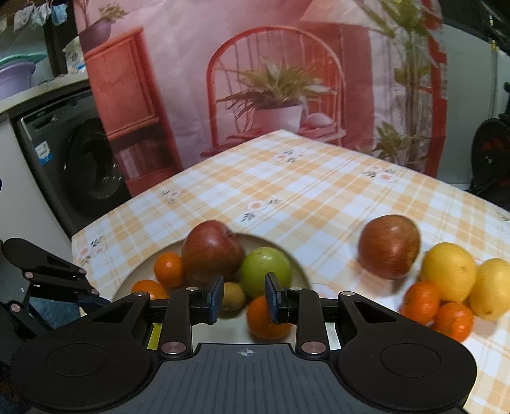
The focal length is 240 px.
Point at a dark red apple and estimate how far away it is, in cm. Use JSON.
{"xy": [213, 250], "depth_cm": 20.5}
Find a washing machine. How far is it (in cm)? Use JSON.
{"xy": [64, 144], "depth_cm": 73.0}
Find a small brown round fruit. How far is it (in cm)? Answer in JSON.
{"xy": [388, 246], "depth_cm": 18.0}
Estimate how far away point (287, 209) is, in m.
0.329
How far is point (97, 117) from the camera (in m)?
0.870
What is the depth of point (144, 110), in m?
0.586
